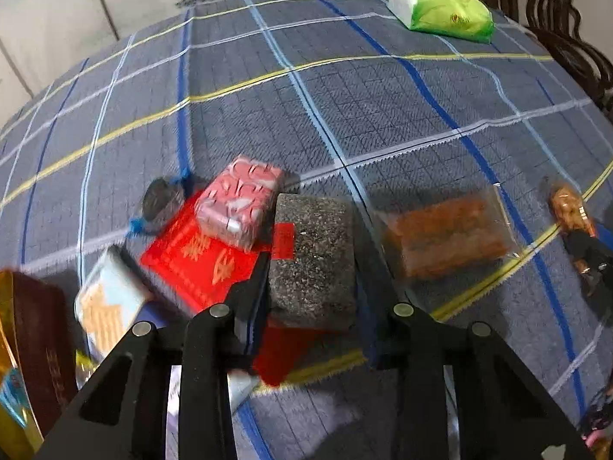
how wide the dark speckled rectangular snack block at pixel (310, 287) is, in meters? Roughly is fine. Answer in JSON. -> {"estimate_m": 0.03}
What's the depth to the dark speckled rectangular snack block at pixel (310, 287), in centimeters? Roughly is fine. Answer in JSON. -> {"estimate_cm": 10}
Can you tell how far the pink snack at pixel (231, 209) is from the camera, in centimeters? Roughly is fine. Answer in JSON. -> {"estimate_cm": 12}
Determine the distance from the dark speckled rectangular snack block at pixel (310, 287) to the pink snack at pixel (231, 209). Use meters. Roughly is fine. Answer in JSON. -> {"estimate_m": 0.05}
